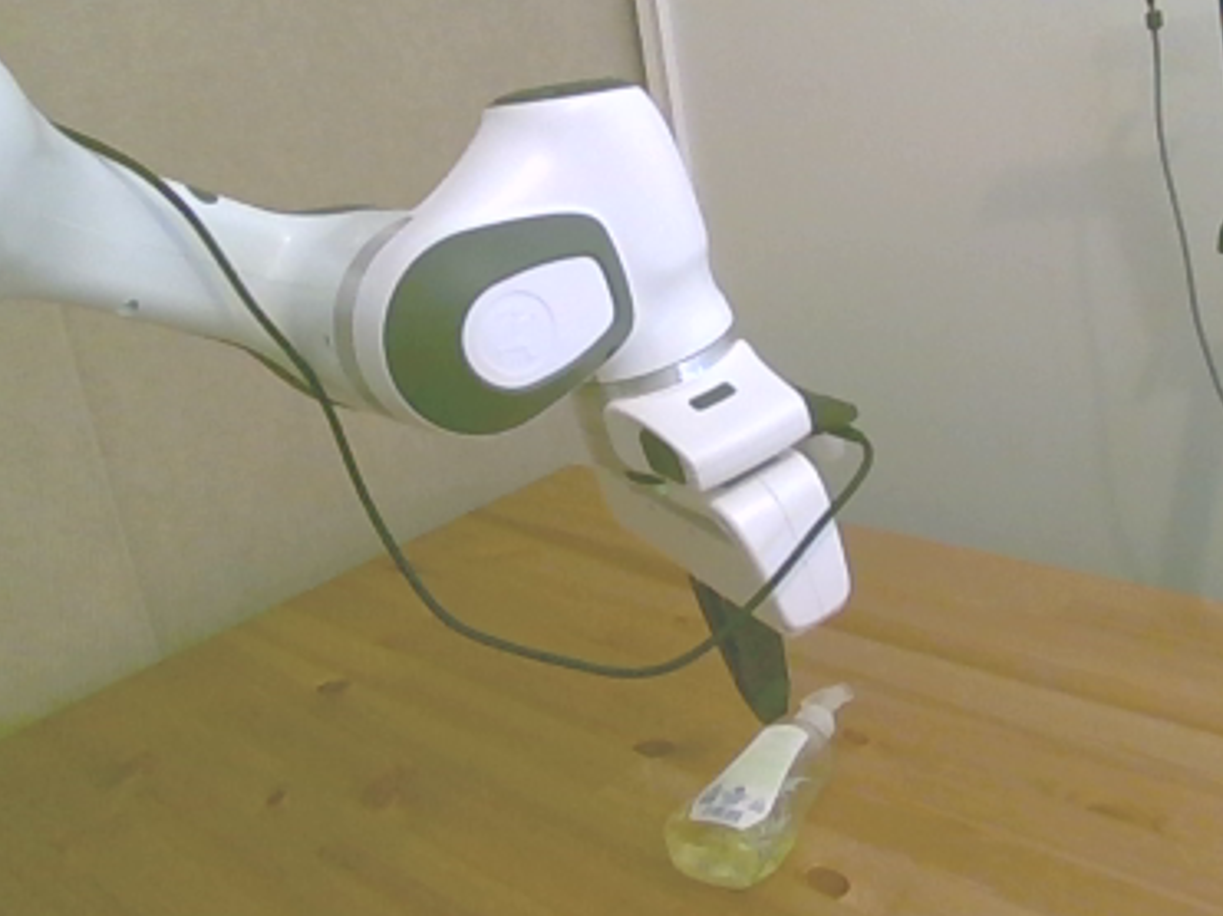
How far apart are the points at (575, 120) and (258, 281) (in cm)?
16.2
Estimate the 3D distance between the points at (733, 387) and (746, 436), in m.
0.034
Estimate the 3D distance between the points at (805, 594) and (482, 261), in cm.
20.3
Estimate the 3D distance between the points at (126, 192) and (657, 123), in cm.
22.2
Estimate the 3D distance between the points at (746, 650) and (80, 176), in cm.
37.7
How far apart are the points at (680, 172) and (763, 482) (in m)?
0.144
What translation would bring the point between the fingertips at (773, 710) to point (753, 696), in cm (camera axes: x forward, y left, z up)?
-1.6, 1.0, 1.2
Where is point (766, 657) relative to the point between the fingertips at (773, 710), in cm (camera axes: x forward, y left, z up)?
-2.4, 0.4, 3.5
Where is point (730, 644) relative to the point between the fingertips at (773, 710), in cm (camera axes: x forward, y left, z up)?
-2.0, 2.2, 4.0
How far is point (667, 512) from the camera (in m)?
0.653
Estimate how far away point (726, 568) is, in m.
0.612
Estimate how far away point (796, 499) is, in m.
0.571
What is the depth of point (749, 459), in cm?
56.4
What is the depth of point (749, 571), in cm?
58.8
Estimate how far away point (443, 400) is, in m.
0.515
